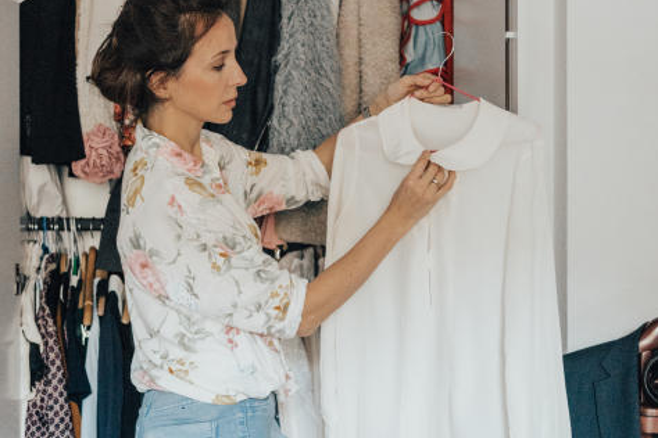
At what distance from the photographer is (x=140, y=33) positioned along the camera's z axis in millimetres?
1368

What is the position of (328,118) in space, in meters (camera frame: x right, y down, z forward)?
(-0.01, -0.23, 1.83)

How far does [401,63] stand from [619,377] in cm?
86

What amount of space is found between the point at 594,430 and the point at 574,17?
0.84m

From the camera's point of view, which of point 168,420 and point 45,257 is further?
point 45,257

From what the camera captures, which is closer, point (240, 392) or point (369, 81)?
point (240, 392)

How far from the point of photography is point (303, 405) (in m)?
1.82

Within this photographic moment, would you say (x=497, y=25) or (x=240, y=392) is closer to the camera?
(x=240, y=392)

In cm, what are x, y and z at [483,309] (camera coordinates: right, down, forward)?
(30, 18, 159)

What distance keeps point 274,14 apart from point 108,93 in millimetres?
590

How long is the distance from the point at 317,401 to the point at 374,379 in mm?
255

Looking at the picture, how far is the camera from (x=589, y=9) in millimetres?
1695

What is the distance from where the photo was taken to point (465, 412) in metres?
1.57

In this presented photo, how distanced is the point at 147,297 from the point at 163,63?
41 centimetres

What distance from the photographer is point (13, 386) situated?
179cm

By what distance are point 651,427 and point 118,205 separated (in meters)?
1.16

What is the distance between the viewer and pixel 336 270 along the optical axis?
4.51 feet

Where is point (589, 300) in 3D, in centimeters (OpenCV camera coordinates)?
(53, 17, 169)

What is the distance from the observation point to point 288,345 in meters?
1.76

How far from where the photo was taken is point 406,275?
1.65m

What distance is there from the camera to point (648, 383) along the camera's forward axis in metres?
1.65
